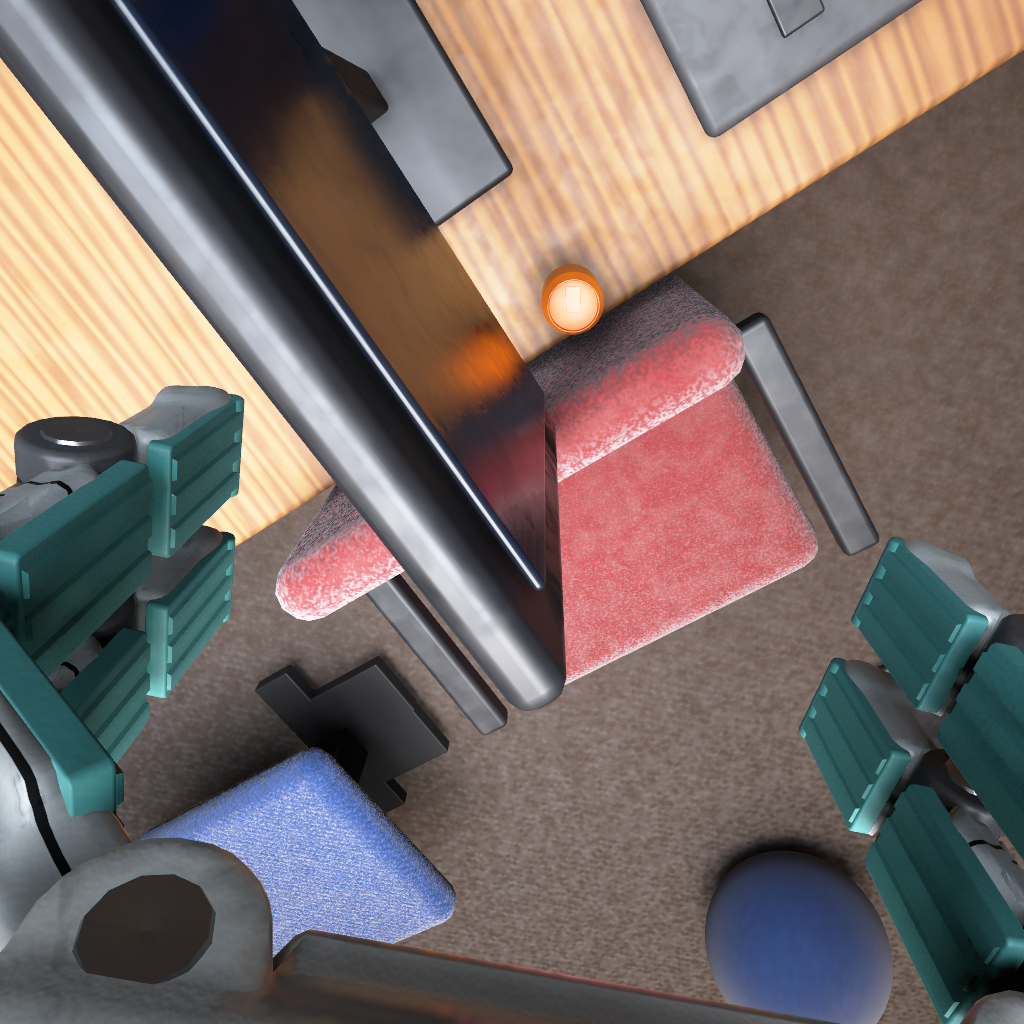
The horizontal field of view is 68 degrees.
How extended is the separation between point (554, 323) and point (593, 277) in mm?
62

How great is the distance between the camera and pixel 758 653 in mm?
1877

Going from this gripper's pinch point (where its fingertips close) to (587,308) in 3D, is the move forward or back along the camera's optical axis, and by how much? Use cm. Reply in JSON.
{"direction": "forward", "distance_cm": 57.3}

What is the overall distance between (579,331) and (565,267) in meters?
0.08

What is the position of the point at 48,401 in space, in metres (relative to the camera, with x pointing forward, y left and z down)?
(0.873, 0.534, -0.127)

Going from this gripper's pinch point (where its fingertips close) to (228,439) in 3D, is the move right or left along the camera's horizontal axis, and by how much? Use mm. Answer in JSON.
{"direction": "left", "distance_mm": 56}

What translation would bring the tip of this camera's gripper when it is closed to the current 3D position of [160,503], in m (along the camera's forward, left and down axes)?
(-0.035, 0.059, -0.014)

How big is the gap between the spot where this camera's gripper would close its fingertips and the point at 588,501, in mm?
1018

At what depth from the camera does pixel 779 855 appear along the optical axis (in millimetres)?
2015

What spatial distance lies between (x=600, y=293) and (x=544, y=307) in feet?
0.18

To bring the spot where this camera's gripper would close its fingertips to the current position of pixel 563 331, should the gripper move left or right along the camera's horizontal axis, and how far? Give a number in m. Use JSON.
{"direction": "right", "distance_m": 0.044}

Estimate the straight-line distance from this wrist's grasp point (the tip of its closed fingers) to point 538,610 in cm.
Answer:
20.1

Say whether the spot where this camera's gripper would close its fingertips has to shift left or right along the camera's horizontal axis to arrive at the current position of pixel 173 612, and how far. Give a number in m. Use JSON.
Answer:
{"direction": "left", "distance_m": 0.062}

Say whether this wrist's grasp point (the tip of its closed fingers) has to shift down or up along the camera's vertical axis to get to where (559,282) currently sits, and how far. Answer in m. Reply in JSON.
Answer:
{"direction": "up", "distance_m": 0.229}

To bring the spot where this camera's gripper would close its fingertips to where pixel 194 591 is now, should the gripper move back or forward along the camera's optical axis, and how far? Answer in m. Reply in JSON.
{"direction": "back", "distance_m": 0.018}

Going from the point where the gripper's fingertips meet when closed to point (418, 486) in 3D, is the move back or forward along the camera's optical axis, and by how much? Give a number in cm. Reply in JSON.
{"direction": "forward", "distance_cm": 14.8}

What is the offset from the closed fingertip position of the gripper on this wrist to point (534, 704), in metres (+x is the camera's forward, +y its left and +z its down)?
(0.184, -0.003, 0.072)

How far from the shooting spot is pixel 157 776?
212.1 cm

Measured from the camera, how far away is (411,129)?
0.73 meters

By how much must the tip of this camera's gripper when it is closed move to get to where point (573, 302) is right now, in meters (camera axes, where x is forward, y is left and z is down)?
(0.571, -0.052, -0.211)
